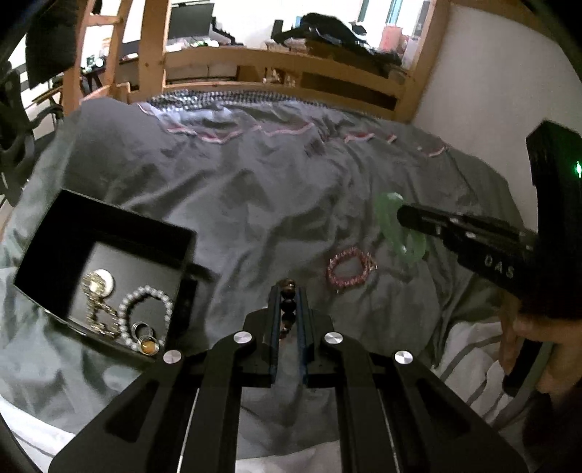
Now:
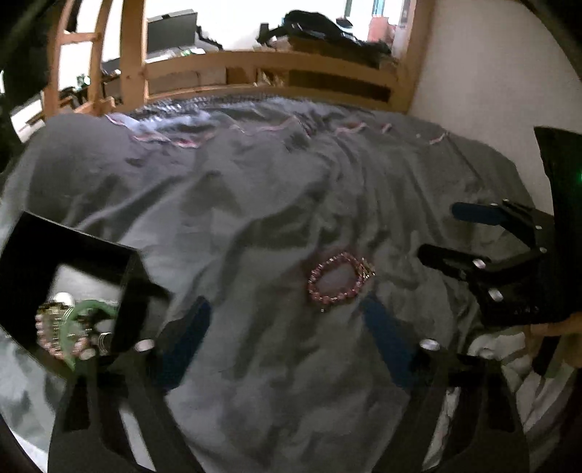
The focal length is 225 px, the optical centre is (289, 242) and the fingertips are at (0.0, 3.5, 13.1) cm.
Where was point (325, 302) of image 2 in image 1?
[340, 285]
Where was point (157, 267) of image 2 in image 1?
[200, 251]
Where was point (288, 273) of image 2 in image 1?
[313, 261]
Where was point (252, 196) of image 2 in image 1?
[280, 195]
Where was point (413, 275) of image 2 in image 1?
[408, 270]
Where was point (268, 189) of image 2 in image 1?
[294, 189]
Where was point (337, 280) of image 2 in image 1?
[348, 269]
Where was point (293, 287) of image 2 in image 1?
[317, 272]
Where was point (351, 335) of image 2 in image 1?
[359, 311]
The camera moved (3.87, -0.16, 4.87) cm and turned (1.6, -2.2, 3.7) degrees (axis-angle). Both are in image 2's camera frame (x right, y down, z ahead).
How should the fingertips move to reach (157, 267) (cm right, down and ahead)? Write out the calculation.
In image 1: (200, 251)
Lens distortion: too large to triangulate
Estimated depth: about 19.3 cm
Right of the camera: about -12.9 cm
Down from the camera: about 2.5 cm
From the fingertips = (right, down, depth) - fingertips = (-12.9, 2.5, 19.3) - (0.0, 3.5, 13.1) = (-12.9, -1.0, 6.2) cm
Would the fingertips close on that exact spot? no
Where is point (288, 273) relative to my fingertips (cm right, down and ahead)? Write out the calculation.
In image 1: (313, 261)
Lens distortion: small
Corrected for the turn = (313, 261) rotated by (-1.6, 2.2, -3.7) degrees = (323, 266)
Disparity in x = 323 - 288 = 35 px
Pixels from centre = 323 - 289 = 34 px
Depth = (focal length * move right - pixels from centre * move ahead) / disparity = (225 * 3.87 - 34 * 4.87) / 35 = (870.75 - 165.58) / 35 = 705.17 / 35 = 20.1 cm
Right of the camera = (x - centre x) * depth / focal length = (288 - 289) * 20.1 / 225 = -0.1 cm
Down from the camera = (y - centre y) * depth / focal length = (273 - 242) * 20.1 / 225 = 2.8 cm
From the fingertips = (right, down, depth) - fingertips = (-0.1, 2.8, 20.1) - (0.0, 3.5, 13.1) = (-0.1, -0.7, 7.0) cm
Would the fingertips close on that exact spot? no
